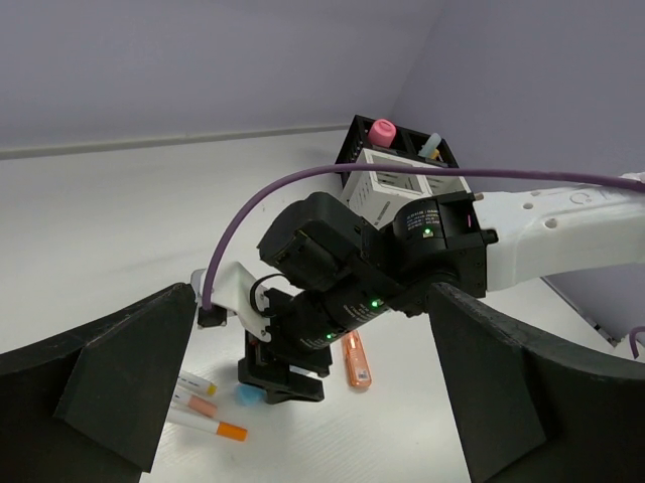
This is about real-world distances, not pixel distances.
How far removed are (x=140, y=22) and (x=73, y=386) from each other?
647 mm

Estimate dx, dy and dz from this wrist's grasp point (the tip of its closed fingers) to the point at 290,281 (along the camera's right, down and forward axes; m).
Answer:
(-0.021, 0.010, 0.159)

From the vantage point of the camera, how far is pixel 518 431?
0.264ft

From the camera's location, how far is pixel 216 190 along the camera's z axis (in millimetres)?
647

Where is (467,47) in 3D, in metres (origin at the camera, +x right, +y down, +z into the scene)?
(0.309, -0.435, 0.851)

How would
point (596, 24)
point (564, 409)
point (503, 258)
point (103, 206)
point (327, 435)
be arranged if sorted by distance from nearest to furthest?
point (564, 409) < point (503, 258) < point (327, 435) < point (103, 206) < point (596, 24)

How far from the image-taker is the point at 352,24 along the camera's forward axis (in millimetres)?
783

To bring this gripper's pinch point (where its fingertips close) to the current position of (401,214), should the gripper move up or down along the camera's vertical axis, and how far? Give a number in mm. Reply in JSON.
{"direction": "up", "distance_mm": 42}

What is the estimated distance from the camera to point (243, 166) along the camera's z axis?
0.713 metres

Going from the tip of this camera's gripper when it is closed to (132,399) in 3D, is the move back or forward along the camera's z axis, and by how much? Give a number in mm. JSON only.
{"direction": "back", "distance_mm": 44}

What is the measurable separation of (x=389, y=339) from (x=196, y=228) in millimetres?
322

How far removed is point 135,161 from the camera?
633mm

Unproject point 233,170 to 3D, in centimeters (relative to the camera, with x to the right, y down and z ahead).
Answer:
(-16.3, -13.6, 69.7)

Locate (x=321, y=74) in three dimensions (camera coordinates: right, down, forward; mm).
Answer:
(-7, -367, 835)

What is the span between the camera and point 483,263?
0.908 ft

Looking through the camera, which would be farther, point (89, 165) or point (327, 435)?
point (89, 165)

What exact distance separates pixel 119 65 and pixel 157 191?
20.2cm

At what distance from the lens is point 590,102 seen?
27.44 inches

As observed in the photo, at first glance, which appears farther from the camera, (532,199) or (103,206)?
(103,206)

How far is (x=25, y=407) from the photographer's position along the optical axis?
0.227 ft

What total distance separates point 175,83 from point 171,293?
64.5 cm

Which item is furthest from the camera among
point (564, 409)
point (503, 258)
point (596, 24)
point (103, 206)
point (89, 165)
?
point (596, 24)

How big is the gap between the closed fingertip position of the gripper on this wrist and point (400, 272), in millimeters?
148

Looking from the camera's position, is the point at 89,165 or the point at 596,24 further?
the point at 596,24

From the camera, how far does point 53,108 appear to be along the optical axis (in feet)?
1.930

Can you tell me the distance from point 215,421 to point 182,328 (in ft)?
1.013

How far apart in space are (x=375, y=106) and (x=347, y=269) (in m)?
0.815
